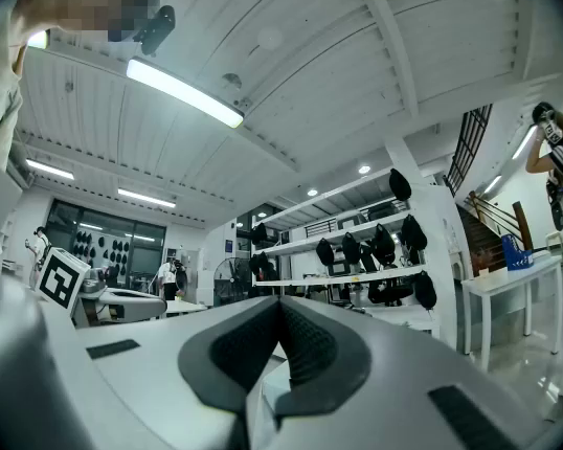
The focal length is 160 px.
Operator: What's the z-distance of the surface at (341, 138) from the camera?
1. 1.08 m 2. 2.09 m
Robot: 2
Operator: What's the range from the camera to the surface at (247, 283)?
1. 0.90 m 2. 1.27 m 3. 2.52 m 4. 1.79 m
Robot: 3
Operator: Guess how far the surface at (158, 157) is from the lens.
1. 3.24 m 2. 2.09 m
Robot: 2
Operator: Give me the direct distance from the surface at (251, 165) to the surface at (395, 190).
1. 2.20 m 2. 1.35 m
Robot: 1
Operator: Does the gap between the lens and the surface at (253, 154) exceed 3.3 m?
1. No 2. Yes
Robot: 1
